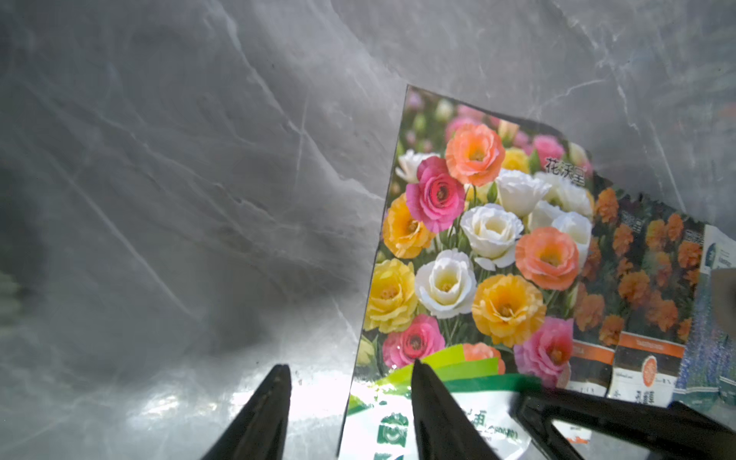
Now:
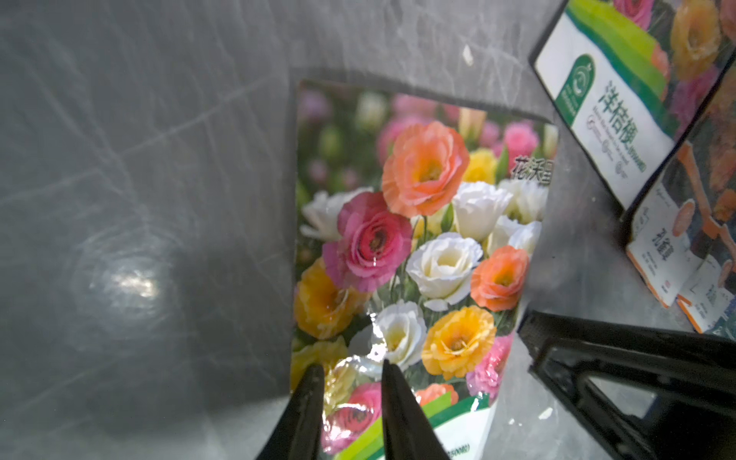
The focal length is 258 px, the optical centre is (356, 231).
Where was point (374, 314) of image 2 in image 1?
moved
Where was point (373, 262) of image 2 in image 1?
moved
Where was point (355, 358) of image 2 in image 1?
moved
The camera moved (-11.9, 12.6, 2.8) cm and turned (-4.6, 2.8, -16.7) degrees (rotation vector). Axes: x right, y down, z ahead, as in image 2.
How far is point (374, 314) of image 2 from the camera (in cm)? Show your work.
Same point in image 1: it moved, so can't triangulate
Depth by eye ≈ 9.5 cm
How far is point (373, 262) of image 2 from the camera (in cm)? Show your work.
Same point in image 1: it moved, so can't triangulate
Depth by eye ≈ 9.1 cm
